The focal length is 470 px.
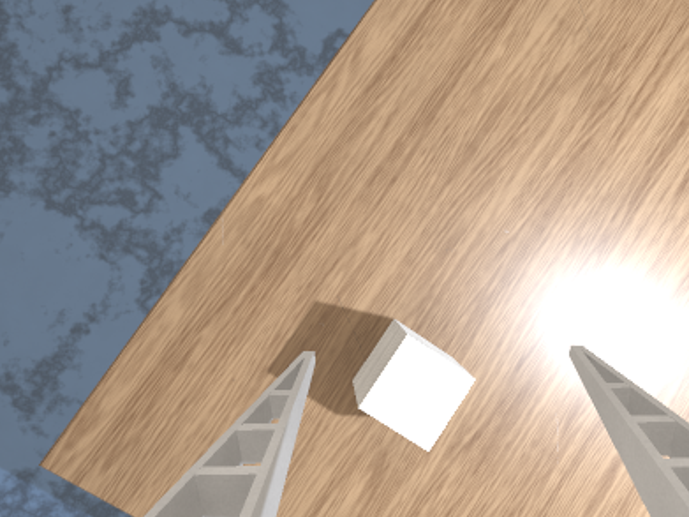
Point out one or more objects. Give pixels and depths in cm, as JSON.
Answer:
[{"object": "block", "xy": [411, 385], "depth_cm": 31.1}]

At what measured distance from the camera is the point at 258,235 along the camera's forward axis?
1.173 ft

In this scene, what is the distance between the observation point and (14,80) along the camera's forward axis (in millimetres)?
985

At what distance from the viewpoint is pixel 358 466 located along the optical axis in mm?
371

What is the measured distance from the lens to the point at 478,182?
362 mm

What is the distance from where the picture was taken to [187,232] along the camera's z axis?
101.6 centimetres

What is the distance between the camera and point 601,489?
382 millimetres

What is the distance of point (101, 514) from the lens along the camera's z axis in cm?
104.2

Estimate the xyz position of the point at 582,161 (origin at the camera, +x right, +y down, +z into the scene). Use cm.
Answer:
(19.7, -8.0, 36.5)

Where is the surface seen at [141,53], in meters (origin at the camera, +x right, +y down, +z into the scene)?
(-0.405, -0.417, 0.991)

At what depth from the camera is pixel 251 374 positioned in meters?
0.363
